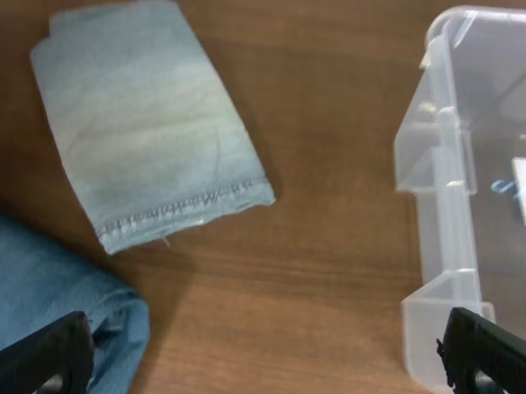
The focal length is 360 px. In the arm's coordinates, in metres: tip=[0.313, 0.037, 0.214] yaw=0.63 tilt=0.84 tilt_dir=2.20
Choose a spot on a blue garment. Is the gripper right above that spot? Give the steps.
Blue garment: pixel (0, 280)
Where the gripper would land: (268, 343)
Gap right in the image ≈ -0.195 m
Gap up in the image ≈ 0.038 m
Image right, in the arm's axes = (cos(yaw), sin(yaw)) = (cos(0.63), sin(0.63)) = (0.808, 0.589)
Image up, in the arm's axes = (-sin(yaw), cos(yaw)) = (-0.589, 0.808)
Move = gap right × image right + gap up × image up = -0.195 × (0.808, 0.589) + 0.038 × (-0.589, 0.808) = (-0.180, -0.084) m
Target = tip + move = (0.313, 0.037) + (-0.180, -0.084) = (0.133, -0.047) m
Length of the move = √((-0.180)² + (-0.084)²) = 0.199 m
Lined up (within 0.02 m)? 0.199 ≥ 0.02, so no
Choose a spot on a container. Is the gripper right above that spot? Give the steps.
Container: pixel (520, 103)
Where the gripper would land: (268, 343)
Gap right in the image ≈ 0.229 m
Gap up in the image ≈ 0.207 m
Image right, in the arm's axes = (cos(yaw), sin(yaw)) = (cos(0.63), sin(0.63)) = (0.808, 0.589)
Image up, in the arm's axes = (-sin(yaw), cos(yaw)) = (-0.589, 0.808)
Move = gap right × image right + gap up × image up = 0.229 × (0.808, 0.589) + 0.207 × (-0.589, 0.808) = (0.063, 0.302) m
Target = tip + move = (0.313, 0.037) + (0.063, 0.302) = (0.376, 0.339) m
Length of the move = √(0.063² + 0.302²) = 0.309 m
Lined up (within 0.02 m)? 0.309 ≥ 0.02, so no
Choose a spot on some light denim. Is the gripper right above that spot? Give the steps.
Light denim: pixel (165, 170)
Where the gripper would land: (268, 343)
Gap right in the image ≈ -0.091 m
Gap up in the image ≈ 0.135 m
Image right, in the arm's axes = (cos(yaw), sin(yaw)) = (cos(0.63), sin(0.63)) = (0.808, 0.589)
Image up, in the arm's axes = (-sin(yaw), cos(yaw)) = (-0.589, 0.808)
Move = gap right × image right + gap up × image up = -0.091 × (0.808, 0.589) + 0.135 × (-0.589, 0.808) = (-0.153, 0.055) m
Target = tip + move = (0.313, 0.037) + (-0.153, 0.055) = (0.160, 0.092) m
Length of the move = √((-0.153)² + 0.055²) = 0.163 m
Lined up (within 0.02 m)? 0.163 ≥ 0.02, so no
